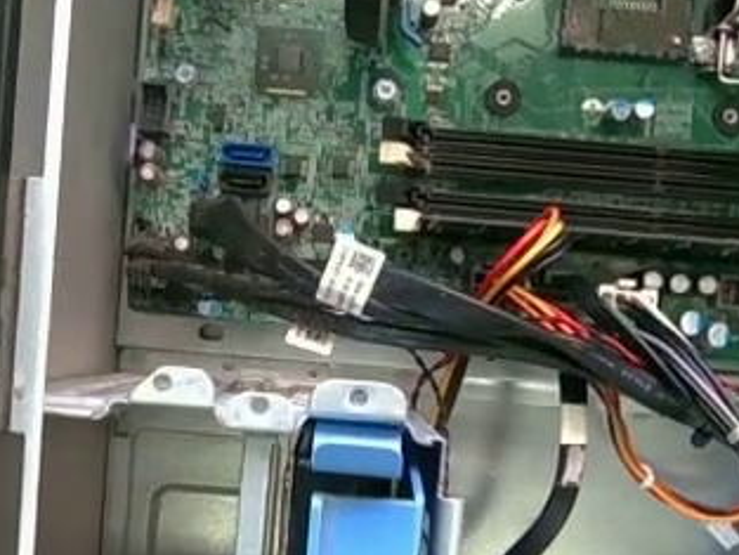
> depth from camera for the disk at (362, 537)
~17.0 cm
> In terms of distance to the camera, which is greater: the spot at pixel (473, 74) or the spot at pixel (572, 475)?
the spot at pixel (473, 74)
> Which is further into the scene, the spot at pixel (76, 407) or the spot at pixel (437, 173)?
the spot at pixel (437, 173)
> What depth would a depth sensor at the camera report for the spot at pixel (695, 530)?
~32.9 cm
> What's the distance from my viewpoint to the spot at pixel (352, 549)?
~17.0 cm
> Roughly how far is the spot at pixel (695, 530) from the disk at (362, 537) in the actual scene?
~20.1 cm
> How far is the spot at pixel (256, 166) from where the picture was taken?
~30.7 cm
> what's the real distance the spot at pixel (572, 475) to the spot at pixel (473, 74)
~13.6 cm
